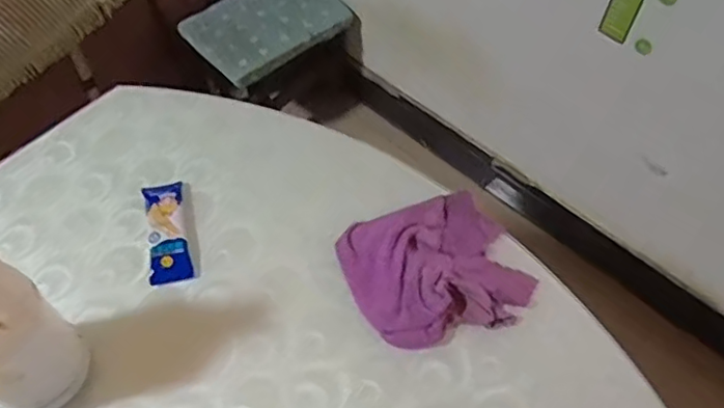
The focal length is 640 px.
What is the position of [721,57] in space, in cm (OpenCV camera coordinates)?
(56.8, -23.1, 100.9)

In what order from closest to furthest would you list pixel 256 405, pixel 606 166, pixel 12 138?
pixel 256 405 → pixel 606 166 → pixel 12 138

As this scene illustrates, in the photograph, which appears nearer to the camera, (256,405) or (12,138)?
(256,405)

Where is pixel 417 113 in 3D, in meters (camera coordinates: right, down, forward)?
(0.142, -0.231, 1.637)

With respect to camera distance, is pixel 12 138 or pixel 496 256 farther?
pixel 12 138

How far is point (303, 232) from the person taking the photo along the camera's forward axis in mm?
667

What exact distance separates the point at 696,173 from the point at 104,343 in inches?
40.39

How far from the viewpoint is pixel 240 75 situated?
4.726 feet

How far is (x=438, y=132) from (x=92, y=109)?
3.266 feet

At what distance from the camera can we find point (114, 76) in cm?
150.9

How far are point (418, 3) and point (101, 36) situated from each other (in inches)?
28.38

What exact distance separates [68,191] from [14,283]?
0.802 feet

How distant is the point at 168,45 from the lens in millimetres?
1564

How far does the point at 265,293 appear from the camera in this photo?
0.636m

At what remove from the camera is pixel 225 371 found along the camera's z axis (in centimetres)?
59.6

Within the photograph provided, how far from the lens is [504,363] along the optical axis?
0.600 m

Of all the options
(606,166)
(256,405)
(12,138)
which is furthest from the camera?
(12,138)

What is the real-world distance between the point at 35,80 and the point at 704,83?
1.322 m

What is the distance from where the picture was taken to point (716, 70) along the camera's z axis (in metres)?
1.023

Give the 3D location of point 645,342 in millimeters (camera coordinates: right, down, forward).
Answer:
(654, 318, 1468)

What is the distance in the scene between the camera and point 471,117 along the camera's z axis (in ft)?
4.910

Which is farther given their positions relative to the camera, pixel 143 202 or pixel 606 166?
pixel 606 166

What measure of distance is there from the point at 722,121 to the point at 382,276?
2.496 feet
